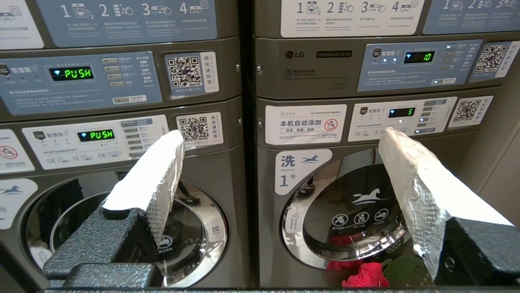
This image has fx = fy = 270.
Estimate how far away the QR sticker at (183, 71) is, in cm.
54.9
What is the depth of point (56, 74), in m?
0.48
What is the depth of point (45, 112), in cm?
51.5
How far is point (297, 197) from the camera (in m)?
0.77
